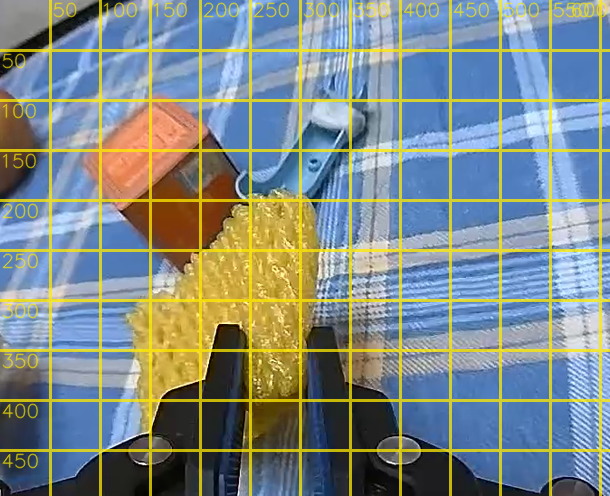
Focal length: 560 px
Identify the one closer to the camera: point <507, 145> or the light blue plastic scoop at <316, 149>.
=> Point <507, 145>.
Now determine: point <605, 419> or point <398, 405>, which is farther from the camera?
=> Point <398, 405>.
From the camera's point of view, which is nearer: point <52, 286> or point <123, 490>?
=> Point <123, 490>.
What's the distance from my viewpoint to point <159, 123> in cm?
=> About 20.7 centimeters.
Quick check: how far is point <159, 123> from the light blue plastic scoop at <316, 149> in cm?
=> About 6.4 centimeters.
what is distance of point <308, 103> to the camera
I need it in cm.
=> About 25.0 centimeters.
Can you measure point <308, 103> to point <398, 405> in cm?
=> About 14.8 centimeters.
